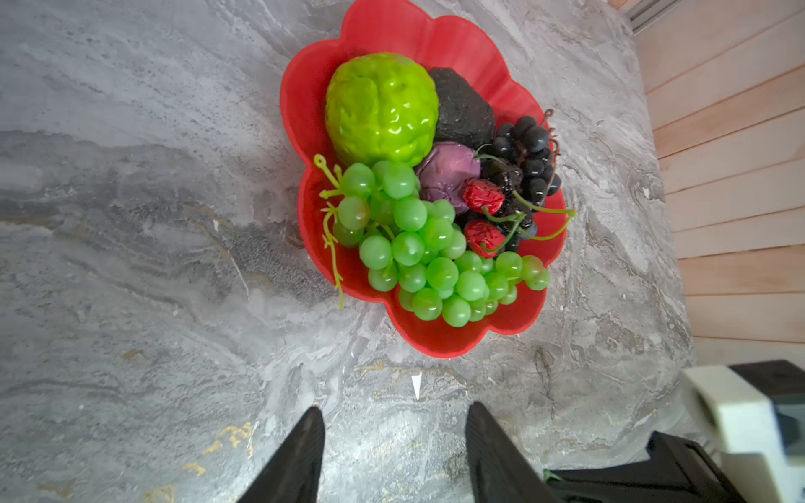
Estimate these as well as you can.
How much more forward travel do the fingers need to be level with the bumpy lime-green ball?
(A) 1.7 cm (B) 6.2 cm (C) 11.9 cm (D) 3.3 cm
(C) 11.9 cm
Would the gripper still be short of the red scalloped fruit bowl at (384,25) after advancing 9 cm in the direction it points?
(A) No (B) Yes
(B) Yes
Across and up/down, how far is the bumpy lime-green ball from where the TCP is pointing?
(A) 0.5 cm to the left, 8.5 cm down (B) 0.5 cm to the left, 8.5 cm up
(B) 0.5 cm to the left, 8.5 cm up
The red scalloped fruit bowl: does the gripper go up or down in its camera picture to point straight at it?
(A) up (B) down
(A) up
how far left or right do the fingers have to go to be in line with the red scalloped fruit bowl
0.4 cm to the left
